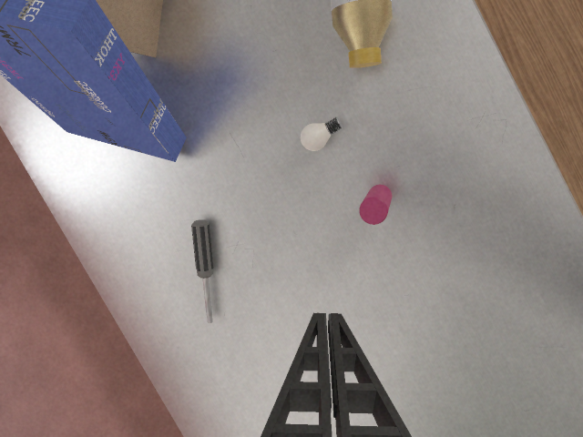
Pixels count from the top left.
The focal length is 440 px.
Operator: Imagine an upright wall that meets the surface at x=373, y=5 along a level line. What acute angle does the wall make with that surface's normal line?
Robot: 27 degrees.
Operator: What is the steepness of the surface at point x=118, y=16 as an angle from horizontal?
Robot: 90 degrees.
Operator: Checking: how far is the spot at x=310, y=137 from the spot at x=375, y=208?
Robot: 107 millimetres.
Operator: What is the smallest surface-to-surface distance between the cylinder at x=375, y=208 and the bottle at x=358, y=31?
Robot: 118 millimetres.
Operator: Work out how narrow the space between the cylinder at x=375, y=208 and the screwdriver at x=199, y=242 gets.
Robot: 186 millimetres.
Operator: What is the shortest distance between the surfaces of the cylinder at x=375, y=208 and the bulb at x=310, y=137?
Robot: 65 millimetres.
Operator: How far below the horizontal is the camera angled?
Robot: 70 degrees.
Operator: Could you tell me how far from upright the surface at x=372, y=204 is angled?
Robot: 89 degrees.
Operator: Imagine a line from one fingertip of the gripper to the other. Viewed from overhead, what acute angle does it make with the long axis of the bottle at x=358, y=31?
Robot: 83 degrees.
